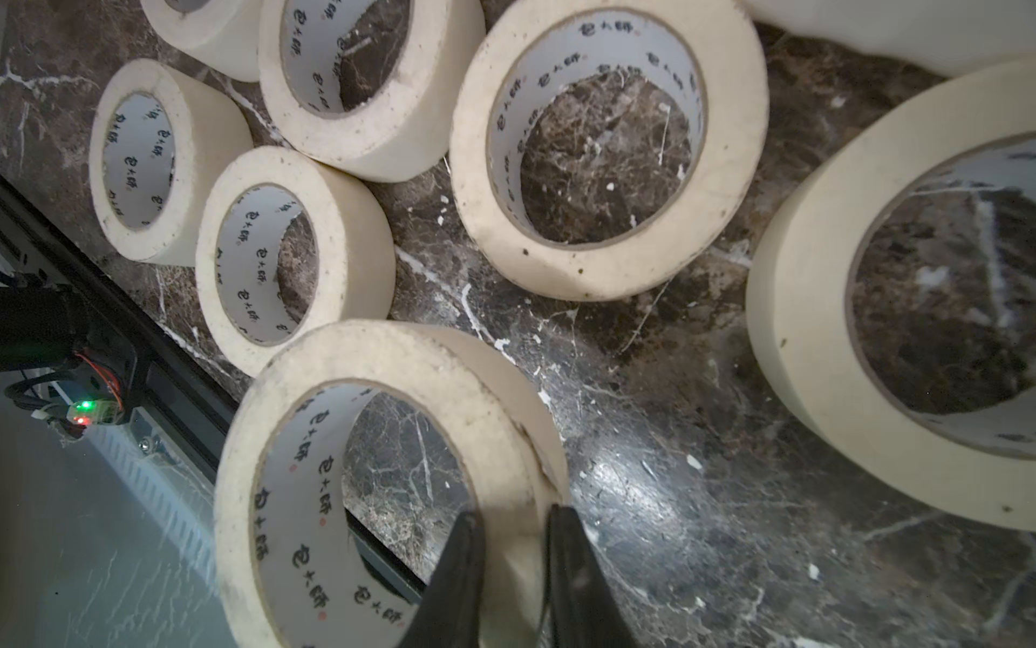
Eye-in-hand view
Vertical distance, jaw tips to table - 85mm.
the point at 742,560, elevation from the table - 0mm.
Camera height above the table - 173mm.
